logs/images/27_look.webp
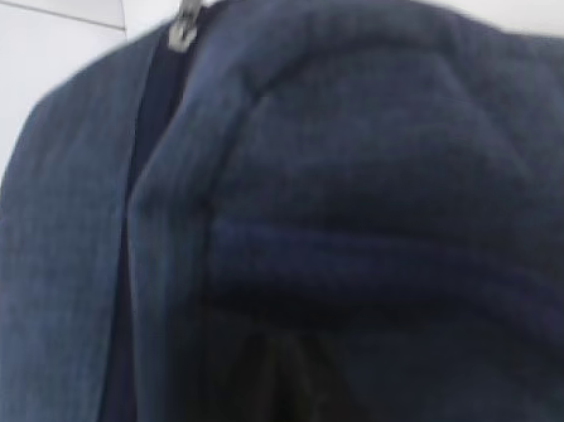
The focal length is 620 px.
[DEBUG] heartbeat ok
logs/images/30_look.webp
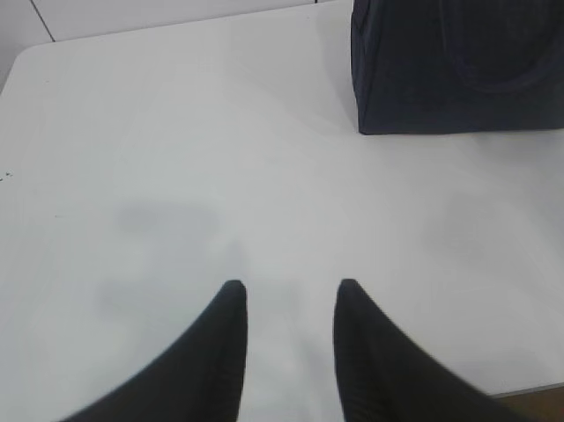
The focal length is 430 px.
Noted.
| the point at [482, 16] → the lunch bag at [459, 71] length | 4.3 centimetres |
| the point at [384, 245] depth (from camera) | 32.5 centimetres |
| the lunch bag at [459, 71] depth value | 31.3 centimetres |
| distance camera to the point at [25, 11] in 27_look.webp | 47.9 centimetres |
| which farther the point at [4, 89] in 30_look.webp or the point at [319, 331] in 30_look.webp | the point at [4, 89] in 30_look.webp |
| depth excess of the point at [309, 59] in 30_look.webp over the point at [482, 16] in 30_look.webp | 19.0 centimetres |
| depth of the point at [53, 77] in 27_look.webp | 48.3 centimetres |
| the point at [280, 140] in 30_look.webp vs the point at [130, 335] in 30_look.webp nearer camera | the point at [130, 335] in 30_look.webp |
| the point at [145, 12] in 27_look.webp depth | 49.3 centimetres |
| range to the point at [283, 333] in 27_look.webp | 11.4 centimetres |
